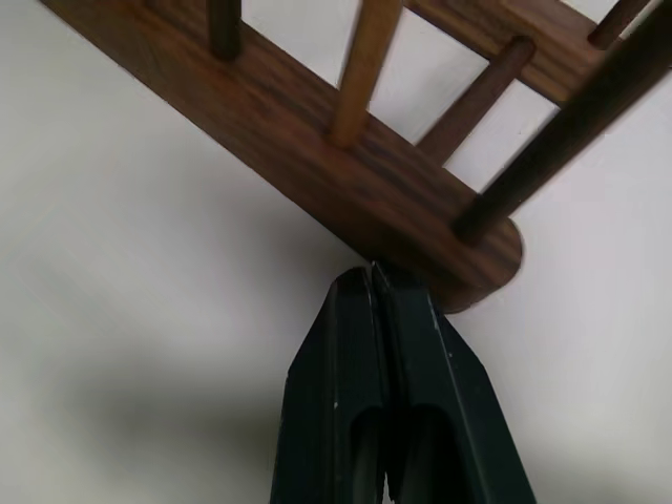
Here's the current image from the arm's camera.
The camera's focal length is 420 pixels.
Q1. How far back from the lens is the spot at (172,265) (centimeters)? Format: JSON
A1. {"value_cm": 10.1}

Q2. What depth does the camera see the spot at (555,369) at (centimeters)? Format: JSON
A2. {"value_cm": 10.5}

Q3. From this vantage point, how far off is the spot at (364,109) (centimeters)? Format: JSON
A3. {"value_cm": 8.8}

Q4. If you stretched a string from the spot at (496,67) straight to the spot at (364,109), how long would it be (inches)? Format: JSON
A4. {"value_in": 3.2}

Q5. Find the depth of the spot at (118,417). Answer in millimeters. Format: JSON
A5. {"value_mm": 85}

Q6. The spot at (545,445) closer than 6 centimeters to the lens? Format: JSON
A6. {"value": false}

